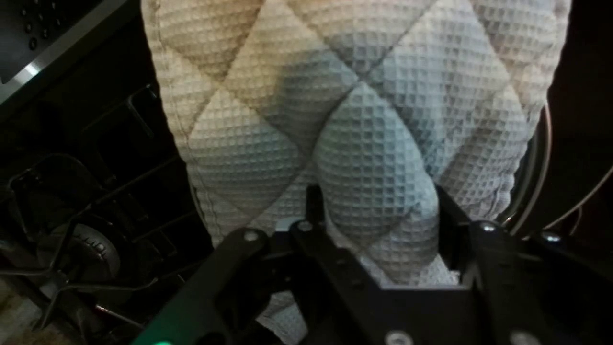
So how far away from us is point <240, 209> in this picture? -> roughly 165 mm
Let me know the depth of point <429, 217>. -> roughly 142 mm
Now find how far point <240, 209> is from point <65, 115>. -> roughly 294 mm
